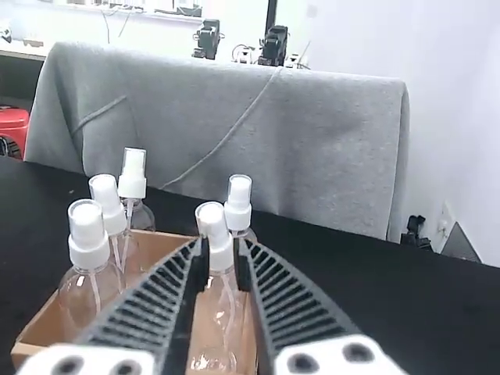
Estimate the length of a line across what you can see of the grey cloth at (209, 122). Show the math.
Actual size ≈ 53.0 cm
Opposite edges: (37, 88), (405, 162)
Size in the image = sqrt((405 - 37)^2 + (162 - 88)^2) = 375 px
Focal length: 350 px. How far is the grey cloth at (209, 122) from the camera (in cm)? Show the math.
Depth = focal length * actual size / size in the image = 350 * 53.0 / 375 = 49.5 cm
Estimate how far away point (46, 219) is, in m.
0.44
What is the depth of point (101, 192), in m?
0.25
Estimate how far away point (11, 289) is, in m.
0.33
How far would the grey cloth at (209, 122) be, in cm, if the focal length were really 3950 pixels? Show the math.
Depth = focal length * actual size / size in the image = 3950 * 53.0 / 375 = 558.3 cm
